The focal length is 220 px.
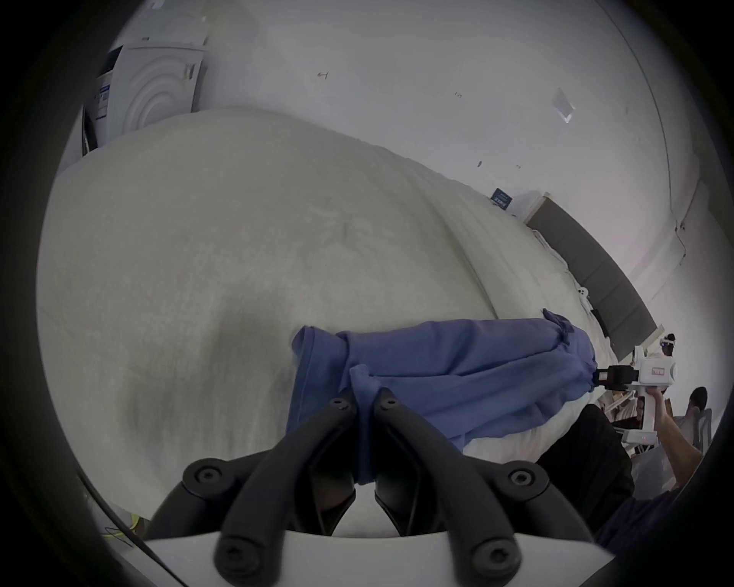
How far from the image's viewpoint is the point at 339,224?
0.804ft

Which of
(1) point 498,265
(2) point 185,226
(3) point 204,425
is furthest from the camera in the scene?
(1) point 498,265

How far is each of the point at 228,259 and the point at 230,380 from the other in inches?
3.88

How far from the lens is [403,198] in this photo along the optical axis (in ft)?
1.298

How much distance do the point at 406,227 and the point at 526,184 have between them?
1488mm

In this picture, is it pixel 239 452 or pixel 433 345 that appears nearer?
pixel 239 452

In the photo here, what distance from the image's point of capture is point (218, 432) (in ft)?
0.273

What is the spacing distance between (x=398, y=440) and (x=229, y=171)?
1.139 feet

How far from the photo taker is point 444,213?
45.3 cm

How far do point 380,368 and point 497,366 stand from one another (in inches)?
4.82

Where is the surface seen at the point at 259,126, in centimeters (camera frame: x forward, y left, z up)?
(43.6, 30.2, 46.7)

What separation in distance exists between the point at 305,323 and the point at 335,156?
17.49 inches

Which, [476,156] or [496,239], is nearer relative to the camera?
[496,239]

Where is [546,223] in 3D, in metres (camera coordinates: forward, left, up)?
(1.093, -1.210, 0.477)

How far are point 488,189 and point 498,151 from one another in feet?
0.892

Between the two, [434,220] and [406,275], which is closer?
[406,275]

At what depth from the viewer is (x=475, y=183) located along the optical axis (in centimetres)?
113.8

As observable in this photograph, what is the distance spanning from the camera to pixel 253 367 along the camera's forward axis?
0.379ft

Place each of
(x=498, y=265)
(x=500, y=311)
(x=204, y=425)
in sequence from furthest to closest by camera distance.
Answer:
1. (x=498, y=265)
2. (x=500, y=311)
3. (x=204, y=425)

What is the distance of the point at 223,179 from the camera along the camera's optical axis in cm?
21.8

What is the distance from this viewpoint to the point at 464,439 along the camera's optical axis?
13.4 cm

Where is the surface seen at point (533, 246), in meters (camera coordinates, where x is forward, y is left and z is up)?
(0.812, -0.778, 0.223)

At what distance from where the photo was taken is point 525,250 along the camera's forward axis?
2.183 feet
